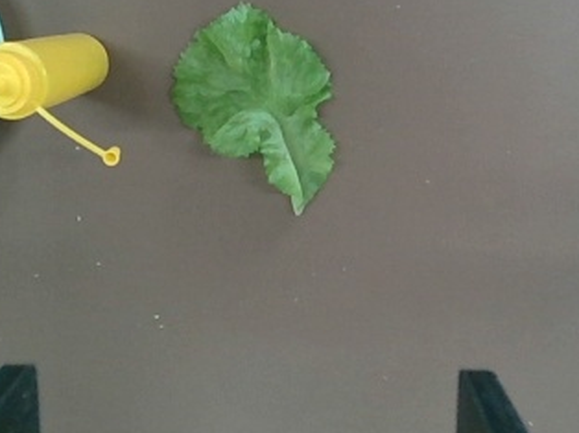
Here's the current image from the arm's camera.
Which way would a fan aimed from the green lettuce leaf at the yellow squeeze bottle located at x=21, y=78 push the air, left or right as seen by the camera?
=> Left.
From the camera's view, is the claim 'the green lettuce leaf is not right of the yellow squeeze bottle located at x=21, y=78' mistaken?
=> Yes.
